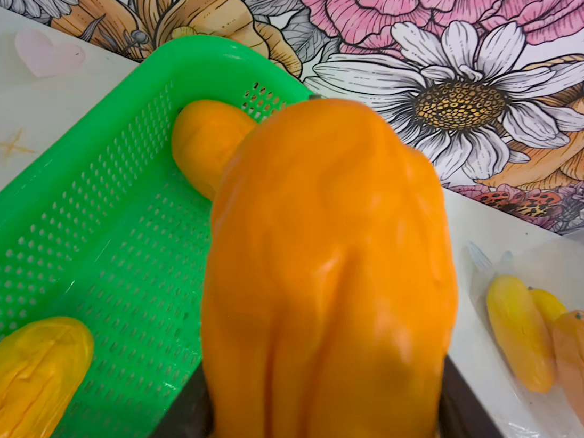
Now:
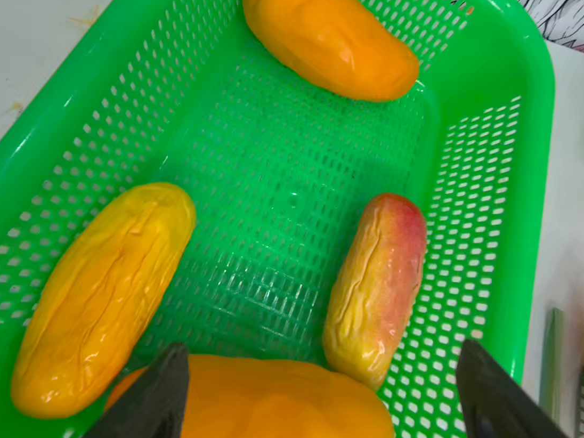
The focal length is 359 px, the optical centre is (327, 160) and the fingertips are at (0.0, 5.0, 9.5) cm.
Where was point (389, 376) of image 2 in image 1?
out of view
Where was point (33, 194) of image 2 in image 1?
out of view
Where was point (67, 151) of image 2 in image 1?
out of view
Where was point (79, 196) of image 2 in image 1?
out of view
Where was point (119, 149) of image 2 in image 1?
[22, 283]
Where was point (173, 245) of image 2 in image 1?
[64, 389]
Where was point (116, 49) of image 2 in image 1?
[45, 190]
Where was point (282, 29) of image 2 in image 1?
[204, 167]
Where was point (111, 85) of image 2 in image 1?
[31, 224]
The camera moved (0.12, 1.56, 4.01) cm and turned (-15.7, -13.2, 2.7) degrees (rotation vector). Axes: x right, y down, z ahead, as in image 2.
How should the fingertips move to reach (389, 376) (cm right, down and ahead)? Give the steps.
Match in image 1: out of view, so can't triangulate
Depth by eye ~ 24.5 cm
Right of the camera ~ 4.2 cm
Down from the camera ~ 13.8 cm
Offset = (right, down, depth) - fingertips = (4.2, 13.8, 24.5) - (0.0, 5.0, 9.5) = (4.2, 8.8, 15.0) cm
Is that point where the fingertips would close? no
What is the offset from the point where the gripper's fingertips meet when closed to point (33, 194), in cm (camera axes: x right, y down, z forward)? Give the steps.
Match in image 1: out of view, so can't triangulate
Depth by eye ~ 15.3 cm
Right of the camera = (x - centre x) * depth / focal length = (33 - 327) * 15.3 / 359 = -12.5 cm
Down from the camera = (y - centre y) * depth / focal length = (194 - 160) * 15.3 / 359 = 1.4 cm
Offset = (right, down, depth) - fingertips = (-12.5, 1.4, 15.3) - (0.0, 5.0, 9.5) = (-12.5, -3.6, 5.8) cm
Is that point where the fingertips would close? no
